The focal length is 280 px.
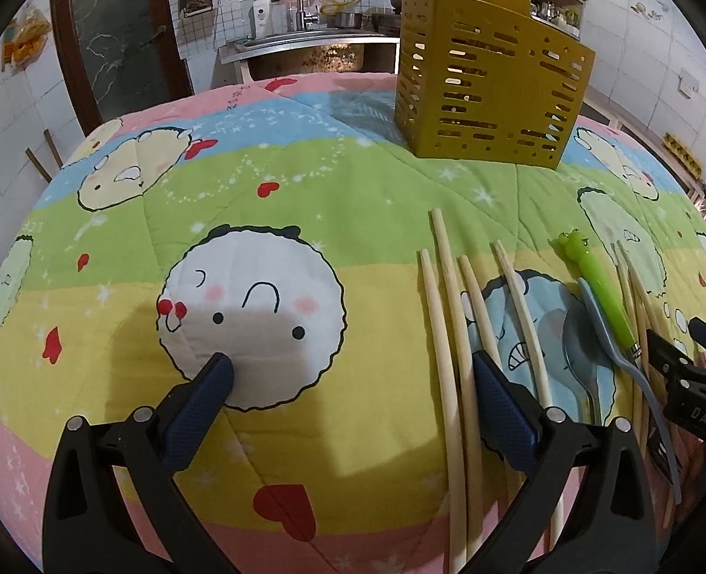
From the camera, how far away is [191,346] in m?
0.11

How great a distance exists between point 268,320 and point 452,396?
0.08 m

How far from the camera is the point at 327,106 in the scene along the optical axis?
0.759ft

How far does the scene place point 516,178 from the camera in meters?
0.18

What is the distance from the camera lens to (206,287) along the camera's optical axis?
0.413ft

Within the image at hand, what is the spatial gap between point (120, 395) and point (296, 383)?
8.8 centimetres

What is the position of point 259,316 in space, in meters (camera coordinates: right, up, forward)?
(-0.041, -0.013, 0.119)

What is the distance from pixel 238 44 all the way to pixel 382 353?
4.142 feet

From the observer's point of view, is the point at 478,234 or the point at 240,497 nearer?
the point at 240,497

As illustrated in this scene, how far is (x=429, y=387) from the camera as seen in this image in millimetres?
103

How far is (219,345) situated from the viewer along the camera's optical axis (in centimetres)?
11.1

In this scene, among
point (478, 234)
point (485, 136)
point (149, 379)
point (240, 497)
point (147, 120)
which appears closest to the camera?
point (240, 497)

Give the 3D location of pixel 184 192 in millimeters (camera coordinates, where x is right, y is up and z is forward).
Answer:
(-119, 66, 166)

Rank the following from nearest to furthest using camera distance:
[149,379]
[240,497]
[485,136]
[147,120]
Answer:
[240,497] < [149,379] < [485,136] < [147,120]

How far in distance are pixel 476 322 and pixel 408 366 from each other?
3.8 cm

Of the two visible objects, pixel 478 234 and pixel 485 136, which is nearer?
pixel 478 234

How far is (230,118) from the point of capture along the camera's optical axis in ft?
0.75

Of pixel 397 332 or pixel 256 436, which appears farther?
pixel 397 332

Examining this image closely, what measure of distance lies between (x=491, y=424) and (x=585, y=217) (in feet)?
0.59

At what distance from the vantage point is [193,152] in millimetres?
196

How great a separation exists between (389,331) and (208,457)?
9.1cm

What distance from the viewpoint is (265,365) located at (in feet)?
0.35

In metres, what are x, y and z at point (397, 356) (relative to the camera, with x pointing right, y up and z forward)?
(0.018, -0.028, 0.111)
